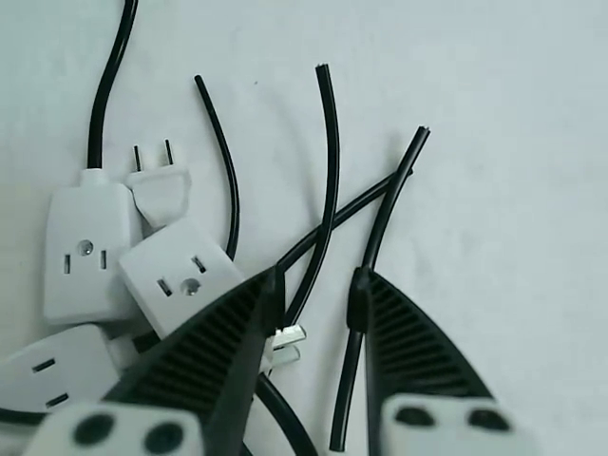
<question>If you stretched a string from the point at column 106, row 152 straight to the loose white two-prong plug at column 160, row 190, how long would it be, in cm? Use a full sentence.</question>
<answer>The real-world distance between the point at column 106, row 152 and the loose white two-prong plug at column 160, row 190 is approximately 3.6 cm.</answer>
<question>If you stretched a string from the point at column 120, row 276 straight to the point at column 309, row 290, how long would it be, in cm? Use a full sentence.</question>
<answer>The real-world distance between the point at column 120, row 276 and the point at column 309, row 290 is approximately 6.9 cm.</answer>
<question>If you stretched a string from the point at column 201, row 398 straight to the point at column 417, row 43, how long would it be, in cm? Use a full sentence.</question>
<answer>The real-world distance between the point at column 201, row 398 and the point at column 417, row 43 is approximately 19.0 cm.</answer>
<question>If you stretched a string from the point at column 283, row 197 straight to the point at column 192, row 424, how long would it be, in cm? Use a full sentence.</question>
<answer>The real-world distance between the point at column 283, row 197 and the point at column 192, row 424 is approximately 12.0 cm.</answer>
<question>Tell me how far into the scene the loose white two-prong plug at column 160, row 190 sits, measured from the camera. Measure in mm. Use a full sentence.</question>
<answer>The depth of the loose white two-prong plug at column 160, row 190 is 168 mm.</answer>
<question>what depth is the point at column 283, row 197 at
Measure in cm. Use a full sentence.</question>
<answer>The estimated depth of the point at column 283, row 197 from the camera is 18.3 cm.</answer>
